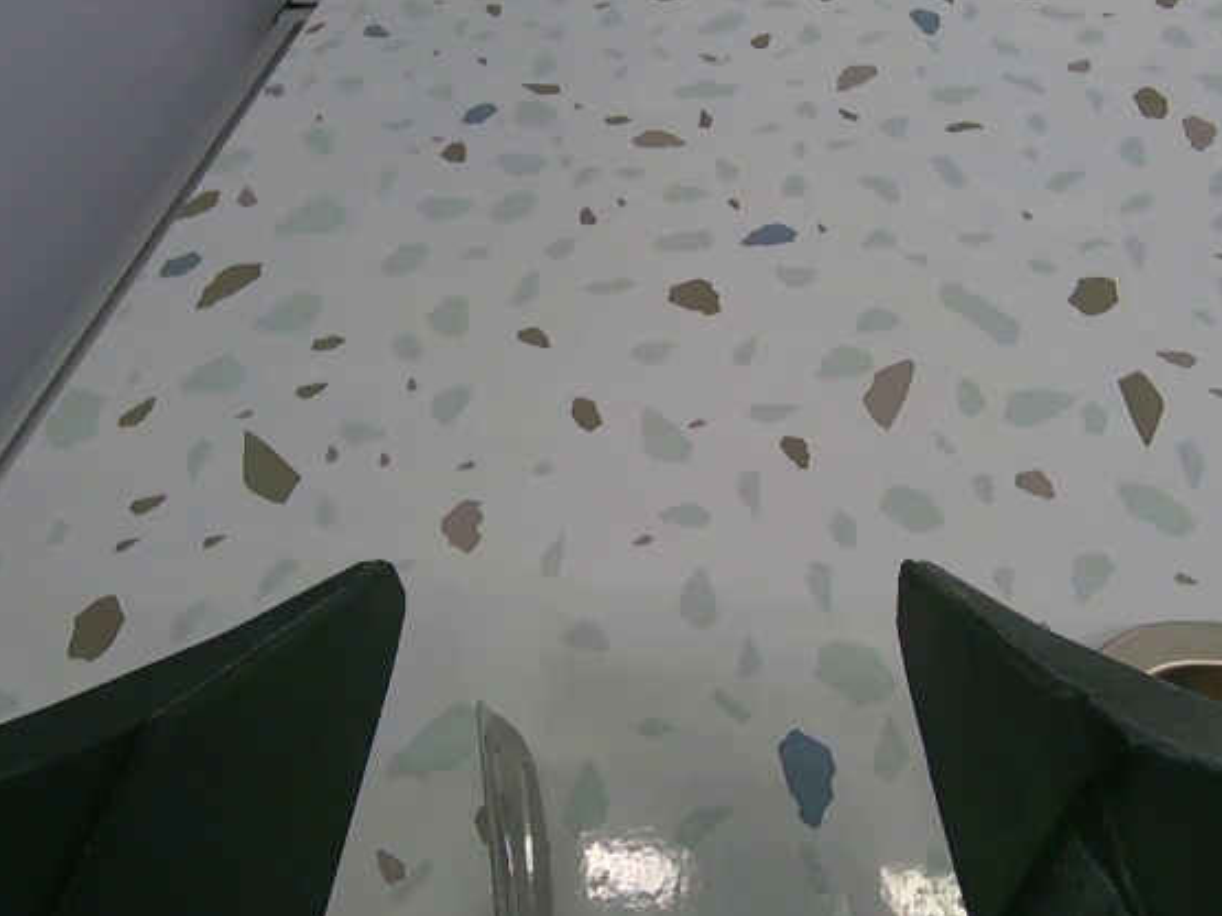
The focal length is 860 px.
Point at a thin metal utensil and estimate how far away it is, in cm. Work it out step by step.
Location: (516, 822)
Edge pixels: (486, 836), (545, 830)
Size in pixels = √((545 - 486)² + (836 - 830)²) = 59 px
Real size ≈ 1.4 cm
Depth = focal length · real size / size in pixels = 860 · 1.4 / 59 = 20.4 cm
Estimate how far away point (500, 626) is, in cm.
22.6
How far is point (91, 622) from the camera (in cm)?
23.6
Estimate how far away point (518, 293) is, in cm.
29.7
